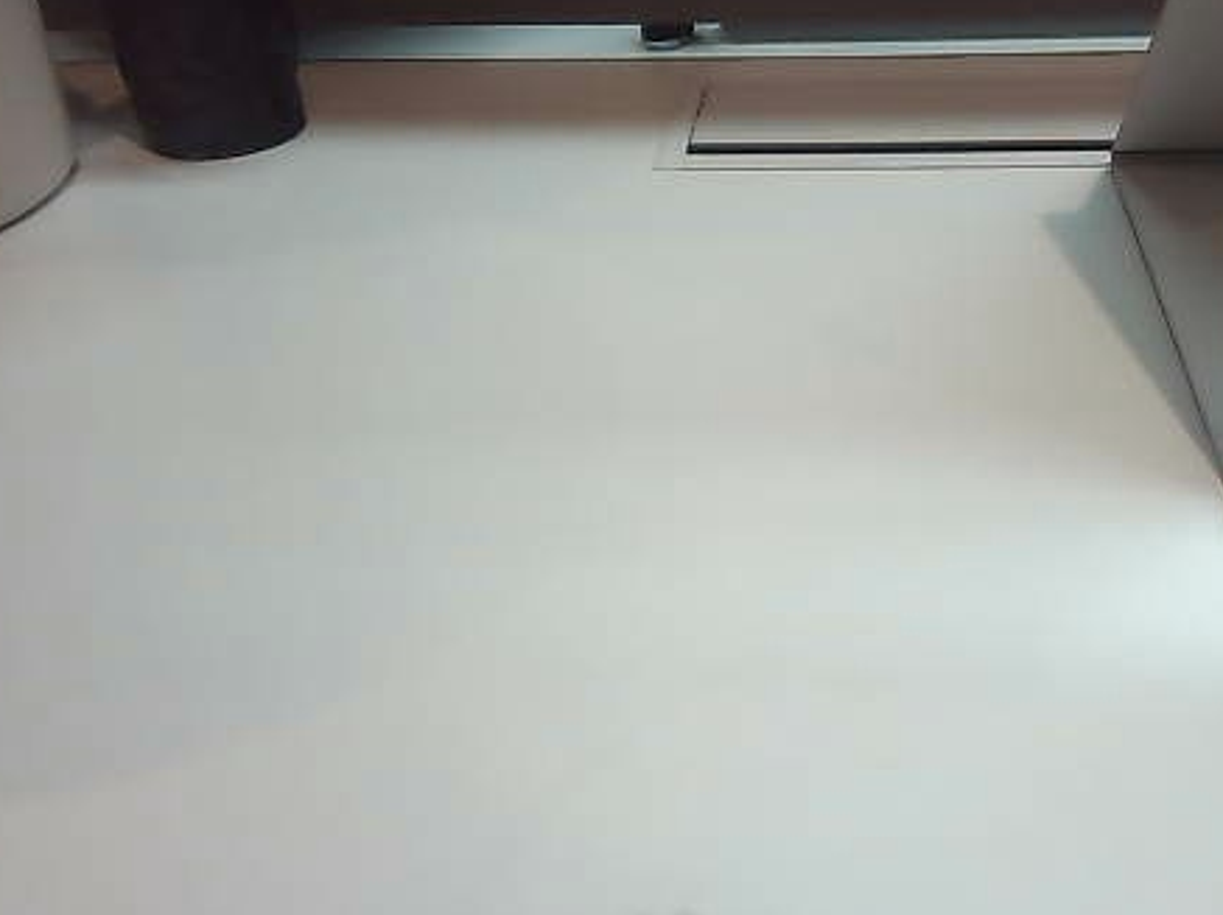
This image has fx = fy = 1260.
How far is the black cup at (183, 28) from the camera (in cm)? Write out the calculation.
True size ≈ 7.4 cm
Edge pixels: (114, 46), (288, 3)
Apparent size = √((288 - 114)² + (46 - 3)²) = 179 px
Distance from the camera = focal length · true size / apparent size = 1260 · 7.4 / 179 = 52.1 cm
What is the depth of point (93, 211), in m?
0.53
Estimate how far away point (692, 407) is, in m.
0.39
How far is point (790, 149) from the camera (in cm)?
55.4
